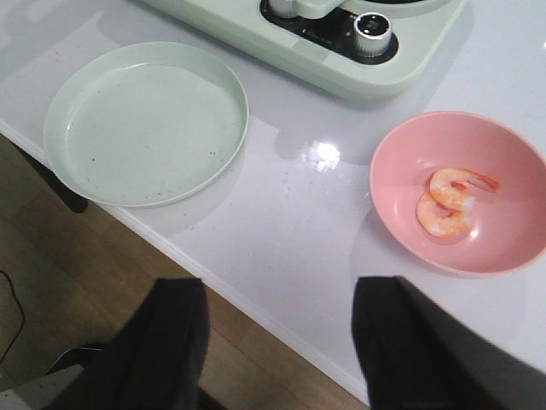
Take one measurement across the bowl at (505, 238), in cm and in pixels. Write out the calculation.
Real size ≈ 12.5 cm
Edges: (457, 112), (457, 272)
Apparent size = 272 - 112 = 160 px
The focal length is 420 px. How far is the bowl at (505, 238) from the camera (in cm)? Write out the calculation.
Distance from the camera = focal length · real size / apparent size = 420 · 12.5 / 160 = 32.8 cm
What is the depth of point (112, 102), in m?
0.42
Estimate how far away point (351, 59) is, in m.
0.36
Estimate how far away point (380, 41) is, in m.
0.35
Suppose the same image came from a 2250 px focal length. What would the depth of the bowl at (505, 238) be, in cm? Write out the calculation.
Distance from the camera = focal length · real size / apparent size = 2250 · 12.5 / 160 = 175.8 cm
